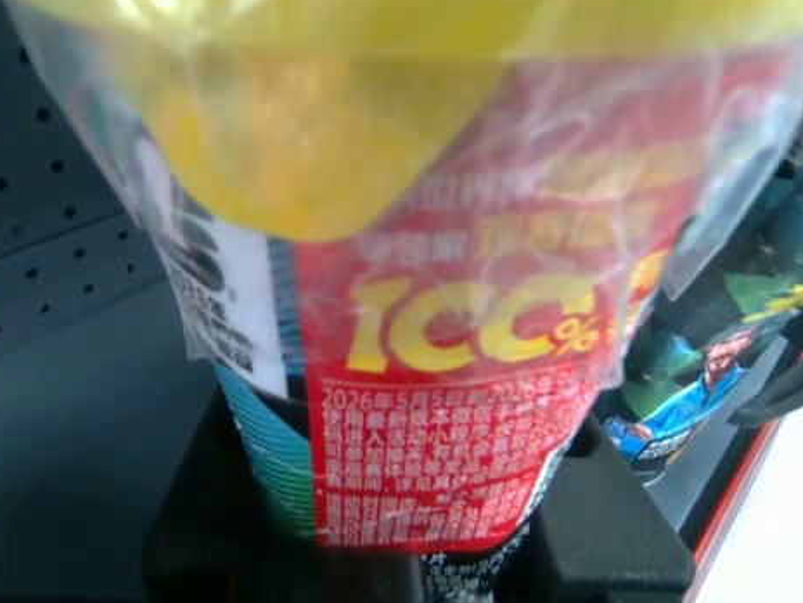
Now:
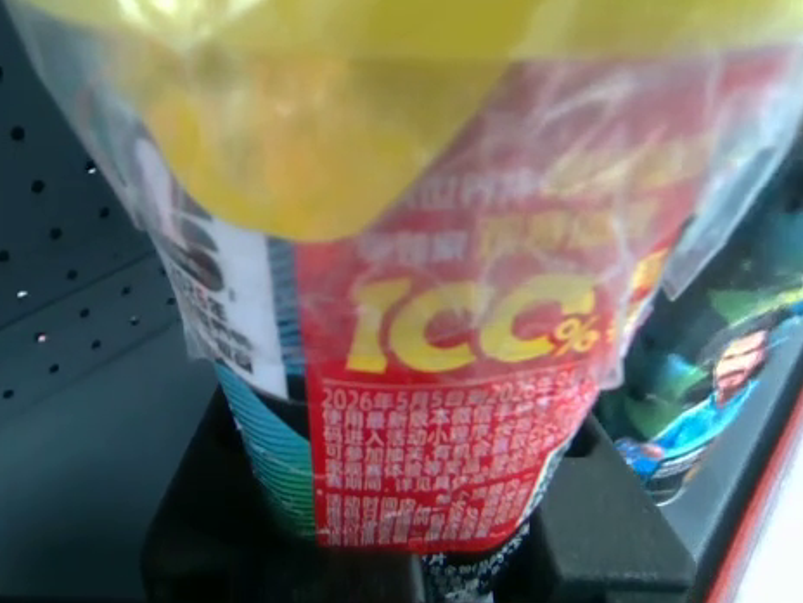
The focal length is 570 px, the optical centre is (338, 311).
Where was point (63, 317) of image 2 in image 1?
[57, 256]
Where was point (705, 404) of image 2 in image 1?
[695, 386]
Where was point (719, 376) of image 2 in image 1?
[711, 359]
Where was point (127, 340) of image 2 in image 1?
[119, 287]
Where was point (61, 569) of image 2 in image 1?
[41, 507]
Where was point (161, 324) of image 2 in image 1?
[156, 275]
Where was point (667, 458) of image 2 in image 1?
[654, 439]
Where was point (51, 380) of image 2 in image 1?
[40, 320]
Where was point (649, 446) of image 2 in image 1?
[639, 426]
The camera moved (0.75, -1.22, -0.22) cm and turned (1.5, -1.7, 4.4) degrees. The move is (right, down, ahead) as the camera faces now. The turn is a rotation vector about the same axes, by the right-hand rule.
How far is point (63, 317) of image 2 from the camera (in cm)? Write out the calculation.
Match in image 1: (57, 256)
Lens distortion: small
Corrected for the turn = (57, 256) rotated by (-1.5, 1.7, -4.4) degrees = (75, 292)
Shift in y = 292 - 317 = -25 px
Pixels from centre = 292 - 311 = -19 px
Depth = (focal length · move down - pixels from centre · move ahead) / shift = (570 · (-1.22) - (-19) · (-0.22)) / (-25) = (-695.4 - 4.18) / (-25) = -699.58 / (-25) = 28.0 cm
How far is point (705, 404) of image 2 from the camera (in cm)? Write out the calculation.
Match in image 1: (695, 386)
Lens distortion: small
Corrected for the turn = (695, 386) rotated by (-1.5, 1.7, -4.4) degrees = (726, 374)
Shift in y = 374 - 404 = -30 px
Pixels from centre = 374 - 311 = 63 px
Depth = (focal length · move down - pixels from centre · move ahead) / shift = (570 · (-1.22) - 63 · (-0.22)) / (-30) = (-695.4 - (-13.86)) / (-30) = -681.54 / (-30) = 22.7 cm
